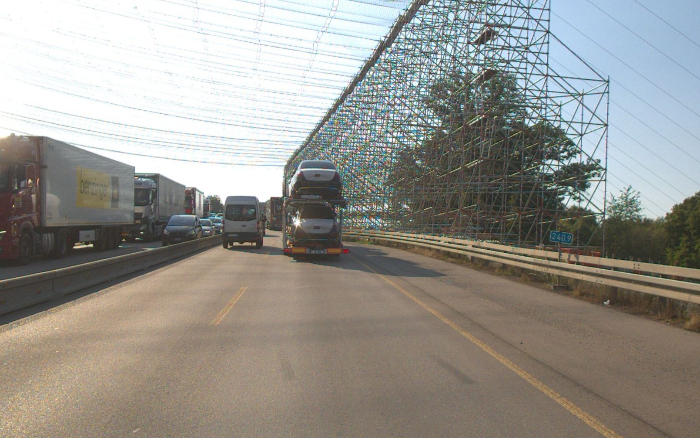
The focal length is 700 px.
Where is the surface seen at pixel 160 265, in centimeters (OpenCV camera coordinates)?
(-637, 148, 2349)

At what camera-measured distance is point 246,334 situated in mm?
9665

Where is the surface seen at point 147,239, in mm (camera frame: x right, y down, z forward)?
(-12150, 1149, 41934)

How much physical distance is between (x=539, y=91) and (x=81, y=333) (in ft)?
100

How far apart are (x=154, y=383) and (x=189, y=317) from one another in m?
4.56

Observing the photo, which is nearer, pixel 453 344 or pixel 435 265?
pixel 453 344

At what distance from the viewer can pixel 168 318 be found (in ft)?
36.4

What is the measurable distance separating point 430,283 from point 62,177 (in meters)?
14.2

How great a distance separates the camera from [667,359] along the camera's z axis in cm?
840

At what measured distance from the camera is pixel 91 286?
50.2ft

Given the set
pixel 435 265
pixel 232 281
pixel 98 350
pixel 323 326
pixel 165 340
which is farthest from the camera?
pixel 435 265

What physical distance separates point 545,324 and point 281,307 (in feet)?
15.2

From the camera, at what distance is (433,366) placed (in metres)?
7.82

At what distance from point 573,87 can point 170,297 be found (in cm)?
2801

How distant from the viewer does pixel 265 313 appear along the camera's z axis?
473 inches

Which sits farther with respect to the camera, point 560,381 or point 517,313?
point 517,313

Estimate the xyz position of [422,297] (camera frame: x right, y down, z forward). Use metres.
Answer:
(1.54, 1.60, 15.03)

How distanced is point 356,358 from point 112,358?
2754 millimetres

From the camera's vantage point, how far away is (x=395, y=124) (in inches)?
2093

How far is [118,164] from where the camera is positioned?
3294cm

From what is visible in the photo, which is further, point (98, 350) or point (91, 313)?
point (91, 313)

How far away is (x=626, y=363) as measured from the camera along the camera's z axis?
8.15 m

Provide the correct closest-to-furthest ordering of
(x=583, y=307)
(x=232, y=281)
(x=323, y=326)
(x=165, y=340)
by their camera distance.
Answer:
1. (x=165, y=340)
2. (x=323, y=326)
3. (x=583, y=307)
4. (x=232, y=281)
